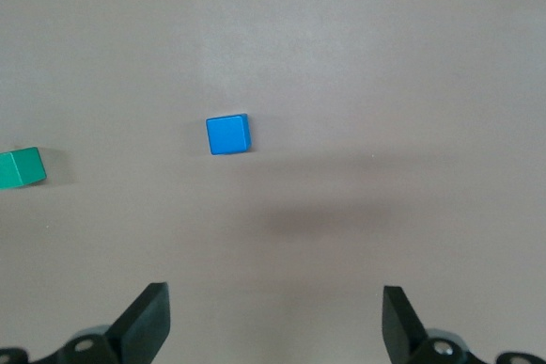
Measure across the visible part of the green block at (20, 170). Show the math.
Physical size ≈ 5.2 cm
Edge pixels: (16, 149), (24, 185)
Apparent size = sqrt((24 - 16)^2 + (185 - 149)^2) = 37 px
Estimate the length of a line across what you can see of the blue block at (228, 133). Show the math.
Physical size ≈ 5.3 cm
Edge pixels: (226, 115), (231, 153)
Apparent size = sqrt((231 - 226)^2 + (153 - 115)^2) = 38 px
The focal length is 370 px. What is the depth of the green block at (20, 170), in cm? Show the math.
Depth = focal length * physical size / apparent size = 370 * 5.2 / 37 = 52.0 cm
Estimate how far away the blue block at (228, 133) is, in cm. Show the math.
Depth = focal length * physical size / apparent size = 370 * 5.3 / 38 = 51.6 cm
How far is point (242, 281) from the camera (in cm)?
58.4
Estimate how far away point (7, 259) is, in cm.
57.7
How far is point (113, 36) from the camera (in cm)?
51.7
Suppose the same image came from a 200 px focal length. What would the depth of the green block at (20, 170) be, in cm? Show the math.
Depth = focal length * physical size / apparent size = 200 * 5.2 / 37 = 28.1 cm
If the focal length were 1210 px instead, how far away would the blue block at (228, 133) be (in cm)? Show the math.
Depth = focal length * physical size / apparent size = 1210 * 5.3 / 38 = 168.8 cm
